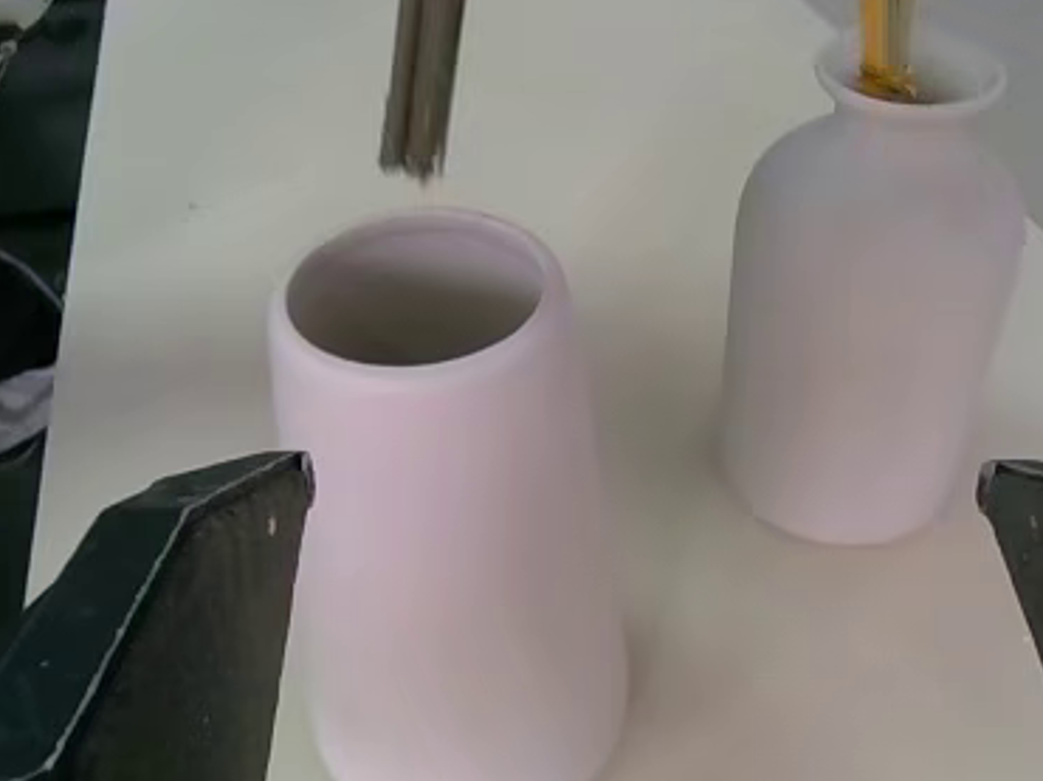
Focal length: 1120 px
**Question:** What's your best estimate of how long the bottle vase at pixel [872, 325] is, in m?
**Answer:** Best guess, 0.145 meters.

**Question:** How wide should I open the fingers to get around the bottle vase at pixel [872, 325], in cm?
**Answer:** About 7.5 centimeters across.

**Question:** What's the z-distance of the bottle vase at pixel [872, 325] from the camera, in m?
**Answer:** It's 0.284 meters away.

